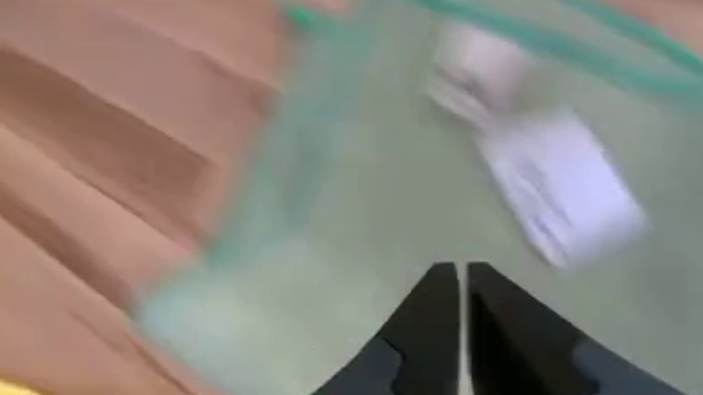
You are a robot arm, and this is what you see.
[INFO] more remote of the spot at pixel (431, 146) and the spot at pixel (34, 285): The spot at pixel (34, 285).
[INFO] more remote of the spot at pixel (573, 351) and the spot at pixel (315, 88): The spot at pixel (315, 88).
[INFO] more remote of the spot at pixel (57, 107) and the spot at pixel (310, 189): The spot at pixel (57, 107).
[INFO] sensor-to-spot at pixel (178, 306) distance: 0.28 m.
